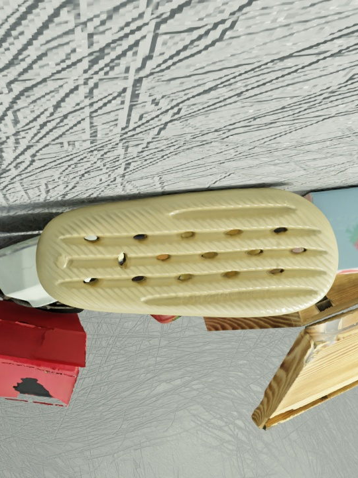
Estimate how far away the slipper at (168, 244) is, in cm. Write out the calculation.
Edge pixels: (36, 252), (337, 252)
Actual span across the view ≈ 26.2 cm
Span in the image = 337 − 36 = 301 px
Focal length ≈ 610 px
Depth = focal length × actual span ÷ span in the image = 610 × 26.2 ÷ 301 = 53.1 cm
